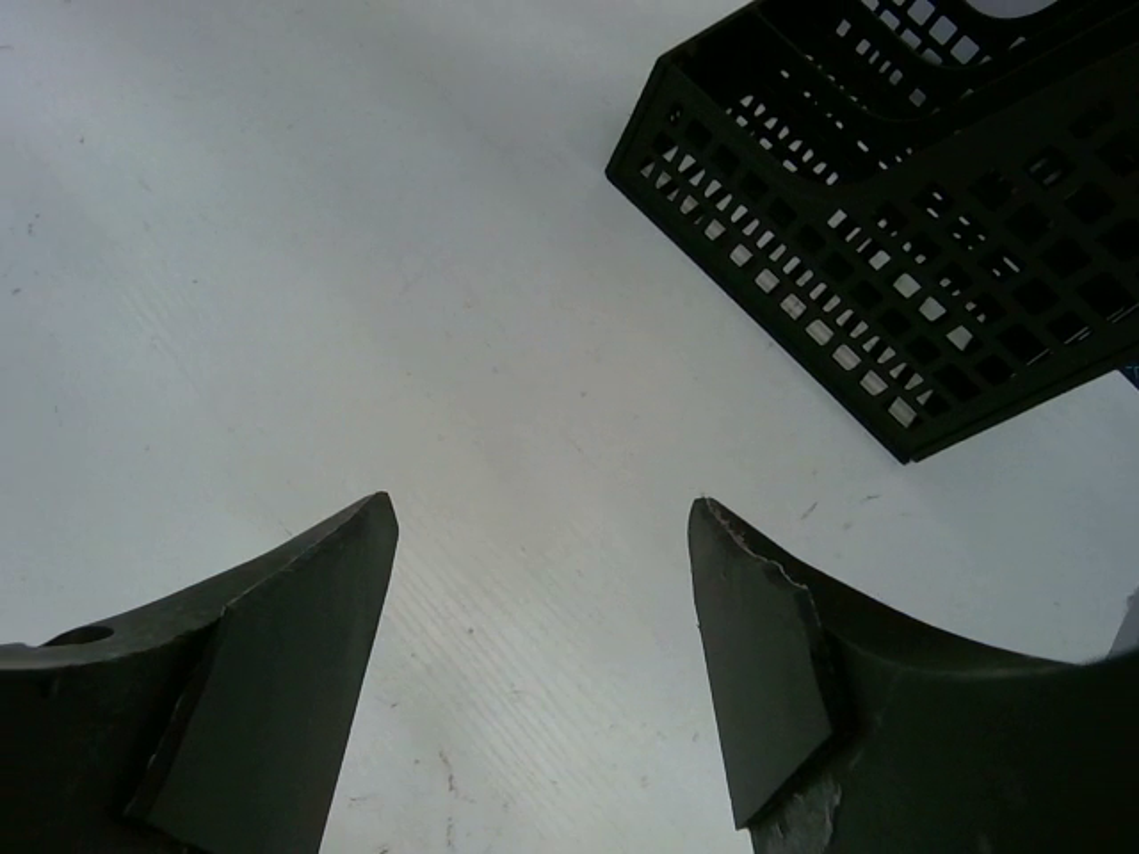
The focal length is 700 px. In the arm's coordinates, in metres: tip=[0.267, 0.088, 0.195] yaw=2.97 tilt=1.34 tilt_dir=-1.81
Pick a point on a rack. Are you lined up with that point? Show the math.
Rack: at (890, 232)
Going straight down, the gripper lands at: (436, 639)
Gap right in the image ~ 0.187 m
Gap up in the image ~ 0.186 m
Image right, in the arm's axes = (cos(yaw), sin(yaw)) = (cos(2.97), sin(2.97)) = (-0.985, 0.171)
Image up, in the arm's axes = (-sin(yaw), cos(yaw)) = (-0.171, -0.985)
Move = gap right * image right + gap up * image up = 0.187 * (-0.985, 0.171) + 0.186 * (-0.171, -0.985) = (-0.216, -0.151) m
New position = tip + move = (0.267, 0.088) + (-0.216, -0.151) = (0.051, -0.063) m
Length of the move = sqrt((-0.216)**2 + (-0.151)**2) = 0.264 m
Lined up (within 0.02 m)? 0.264 >= 0.02, so no
